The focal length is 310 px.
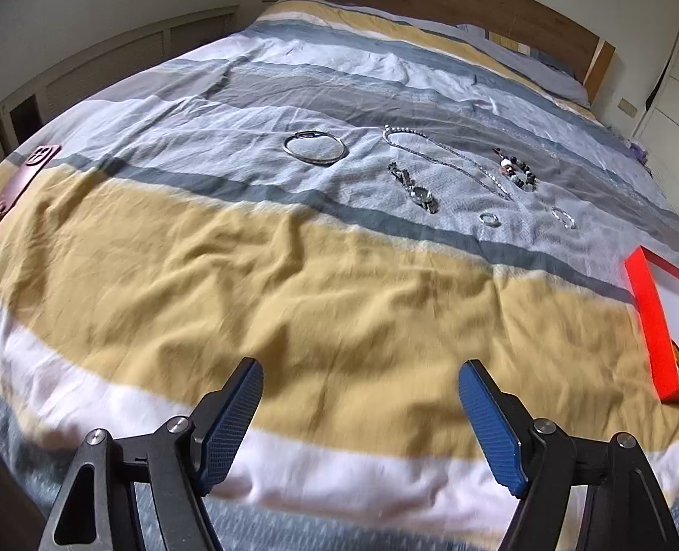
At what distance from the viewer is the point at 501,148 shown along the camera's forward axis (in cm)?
40.6

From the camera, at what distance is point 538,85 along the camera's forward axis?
105.4 centimetres

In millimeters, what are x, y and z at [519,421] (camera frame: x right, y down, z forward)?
(50, 41, 69)

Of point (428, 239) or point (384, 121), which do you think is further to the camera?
point (384, 121)

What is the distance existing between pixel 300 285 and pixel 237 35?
3.404 feet

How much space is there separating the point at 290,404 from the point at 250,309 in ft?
0.213

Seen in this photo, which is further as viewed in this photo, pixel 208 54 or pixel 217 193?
pixel 208 54

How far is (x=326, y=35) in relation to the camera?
2.856ft

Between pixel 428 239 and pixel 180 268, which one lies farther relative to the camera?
pixel 428 239

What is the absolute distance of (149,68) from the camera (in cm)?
102.2

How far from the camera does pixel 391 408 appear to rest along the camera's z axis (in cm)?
16.0

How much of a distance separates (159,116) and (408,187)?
34.6 cm

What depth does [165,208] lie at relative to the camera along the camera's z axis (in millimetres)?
239

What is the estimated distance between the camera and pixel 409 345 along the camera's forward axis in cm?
18.3

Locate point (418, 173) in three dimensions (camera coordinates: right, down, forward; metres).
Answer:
(0.084, -0.111, 0.316)

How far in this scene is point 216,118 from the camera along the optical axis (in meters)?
0.348

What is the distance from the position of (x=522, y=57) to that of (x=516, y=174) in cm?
134.1

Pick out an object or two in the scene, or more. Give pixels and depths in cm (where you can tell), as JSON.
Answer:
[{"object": "rigid silver bangle", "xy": [315, 145]}, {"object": "dark-strapped wristwatch", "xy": [415, 187], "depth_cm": 29.9}, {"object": "striped bedspread", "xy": [253, 259], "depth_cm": 21.9}]
